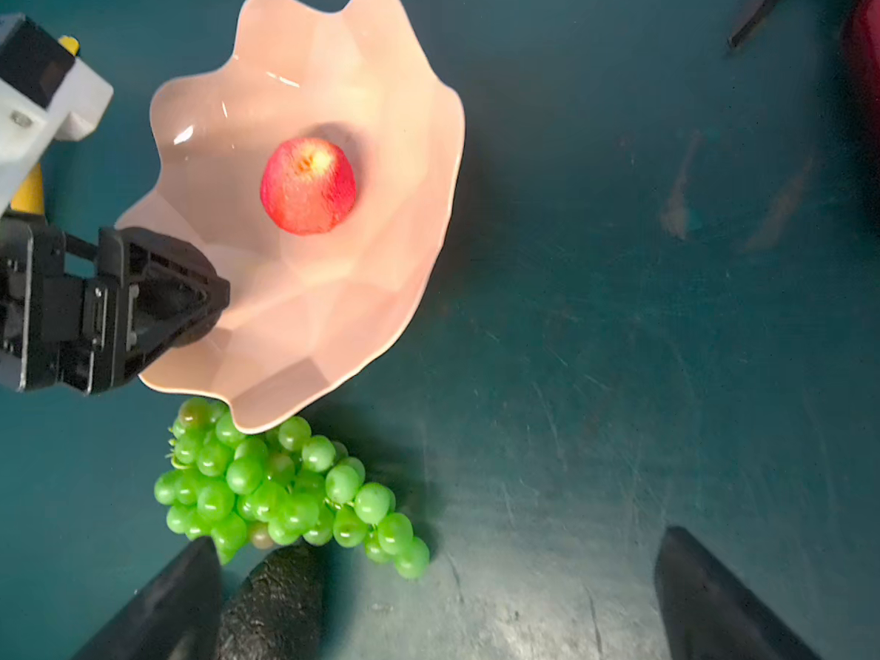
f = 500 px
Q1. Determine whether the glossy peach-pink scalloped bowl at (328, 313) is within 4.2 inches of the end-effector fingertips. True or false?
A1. false

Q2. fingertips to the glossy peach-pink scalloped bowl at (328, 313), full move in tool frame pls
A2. left by 2.3 inches / down by 2.8 inches / forward by 8.6 inches

